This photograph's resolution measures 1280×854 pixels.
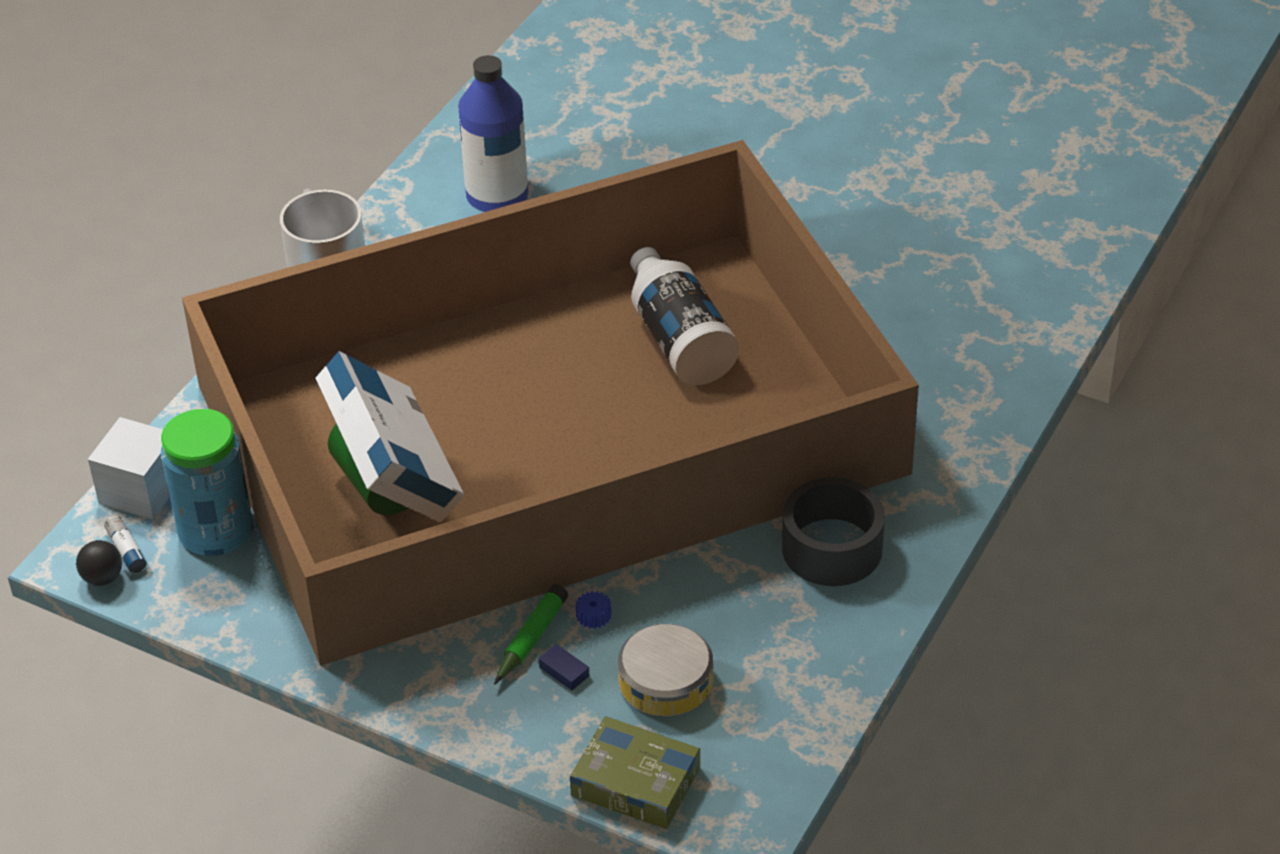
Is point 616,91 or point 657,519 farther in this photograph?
point 616,91

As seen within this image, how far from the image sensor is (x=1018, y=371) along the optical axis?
264.7 cm

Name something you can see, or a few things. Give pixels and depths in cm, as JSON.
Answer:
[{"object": "jar", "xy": [206, 482], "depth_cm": 241.5}, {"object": "battery", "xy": [125, 544], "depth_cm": 248.0}]

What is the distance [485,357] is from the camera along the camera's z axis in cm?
267.4

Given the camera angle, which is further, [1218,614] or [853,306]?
[1218,614]

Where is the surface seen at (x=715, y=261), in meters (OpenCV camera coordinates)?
(0.079, -0.174, 2.771)

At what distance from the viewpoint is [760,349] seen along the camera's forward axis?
105.26 inches

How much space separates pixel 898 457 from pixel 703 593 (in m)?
0.24

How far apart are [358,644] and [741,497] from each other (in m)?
0.38

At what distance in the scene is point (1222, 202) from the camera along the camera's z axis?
3.84 metres

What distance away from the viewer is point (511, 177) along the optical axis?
9.221ft

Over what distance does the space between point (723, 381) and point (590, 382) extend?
13.3 centimetres

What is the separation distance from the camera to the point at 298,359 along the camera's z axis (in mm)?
2669

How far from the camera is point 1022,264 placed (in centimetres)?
276.2

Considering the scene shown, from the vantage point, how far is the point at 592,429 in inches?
102.25

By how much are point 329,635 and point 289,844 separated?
2.531ft

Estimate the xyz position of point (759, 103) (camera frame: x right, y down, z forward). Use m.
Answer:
(0.134, -0.364, 2.964)
